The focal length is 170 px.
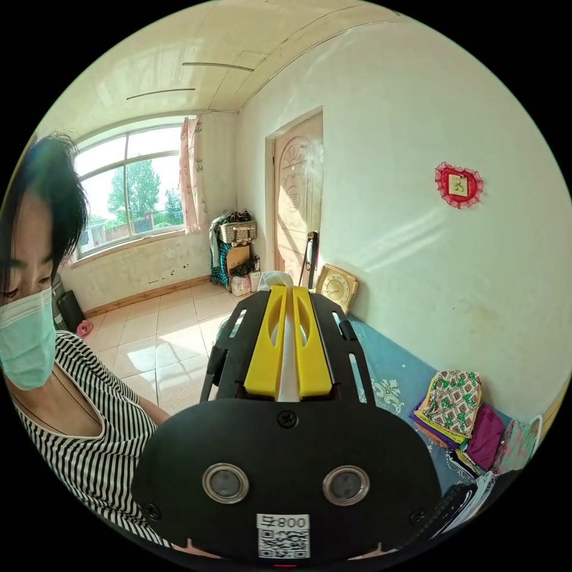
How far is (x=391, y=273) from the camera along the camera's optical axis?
0.99 m

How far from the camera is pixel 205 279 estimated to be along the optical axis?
9.872 ft

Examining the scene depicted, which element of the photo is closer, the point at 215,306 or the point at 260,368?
the point at 260,368

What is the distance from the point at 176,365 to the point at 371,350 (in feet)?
6.13

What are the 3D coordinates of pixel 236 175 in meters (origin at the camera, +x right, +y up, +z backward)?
(-0.930, 2.069, -2.523)

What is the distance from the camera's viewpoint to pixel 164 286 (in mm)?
2633

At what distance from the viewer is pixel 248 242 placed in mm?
2460

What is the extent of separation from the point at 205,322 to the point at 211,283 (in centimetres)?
115.0

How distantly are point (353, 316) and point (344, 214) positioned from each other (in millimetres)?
839

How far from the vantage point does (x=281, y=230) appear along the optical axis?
6.777 feet

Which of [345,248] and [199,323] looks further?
[199,323]

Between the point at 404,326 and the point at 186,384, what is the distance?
1938 millimetres

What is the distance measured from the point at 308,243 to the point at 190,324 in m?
1.84

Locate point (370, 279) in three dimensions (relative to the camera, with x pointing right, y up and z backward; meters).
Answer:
(0.619, 0.073, -1.148)

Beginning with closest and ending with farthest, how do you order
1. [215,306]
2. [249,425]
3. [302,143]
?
[249,425] → [302,143] → [215,306]

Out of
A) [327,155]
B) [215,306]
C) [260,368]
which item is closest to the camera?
[260,368]

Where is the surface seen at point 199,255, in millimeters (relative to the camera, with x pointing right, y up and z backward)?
(-1630, 625, -2808)

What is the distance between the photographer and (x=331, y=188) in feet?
3.88

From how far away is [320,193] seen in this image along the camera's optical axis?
133.1 centimetres

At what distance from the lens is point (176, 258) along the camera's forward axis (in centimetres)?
257.7

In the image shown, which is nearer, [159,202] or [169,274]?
[159,202]

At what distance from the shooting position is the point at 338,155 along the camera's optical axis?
100.5 centimetres

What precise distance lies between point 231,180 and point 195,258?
62.41 inches
